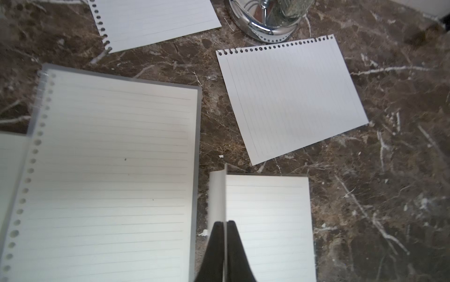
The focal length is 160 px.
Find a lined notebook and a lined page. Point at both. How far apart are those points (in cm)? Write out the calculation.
Lined notebook: at (133, 24), depth ≈ 23.2 cm
Lined page: at (268, 202), depth ≈ 22.1 cm
Offset across the image ≈ 30.9 cm
Depth offset = 23.2 − 22.1 = 1.1 cm
Straight-line distance = √(offset across the image² + depth offset²) = √(30.9² + 1.1²) = 30.9 cm
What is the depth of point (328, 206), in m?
0.243
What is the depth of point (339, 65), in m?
0.304
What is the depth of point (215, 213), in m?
0.204
